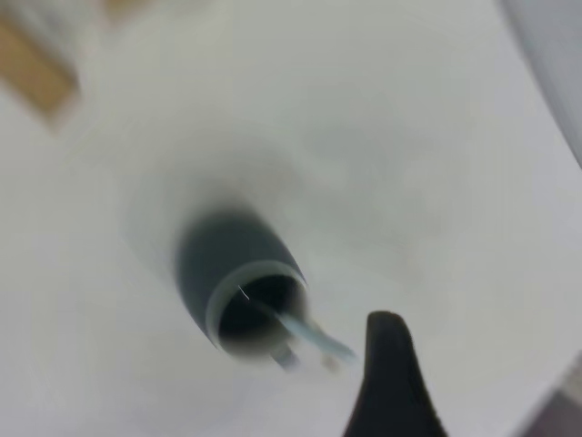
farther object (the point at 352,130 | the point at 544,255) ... The point at 544,255.
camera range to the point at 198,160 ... 43.8 cm.
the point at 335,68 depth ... 45.6 cm.
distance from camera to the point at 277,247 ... 45.7 cm.
